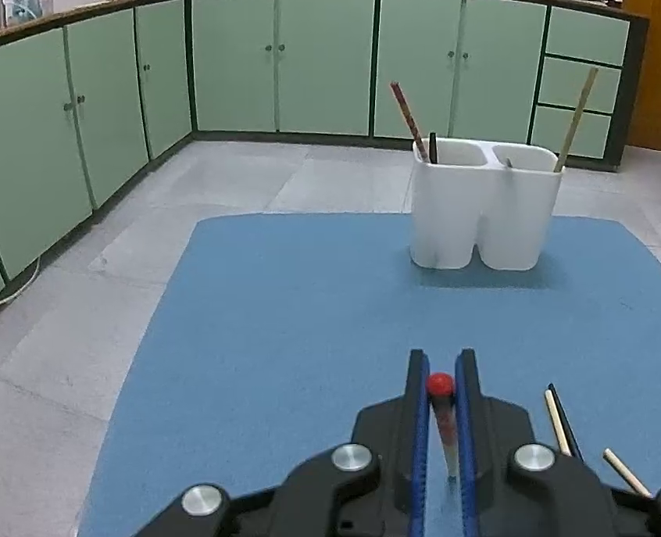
Depth-wise, how much farther is point (60,420) than the white two-compartment holder near (485,215)? Measure in cm. Answer: Looks like 47.9 centimetres.
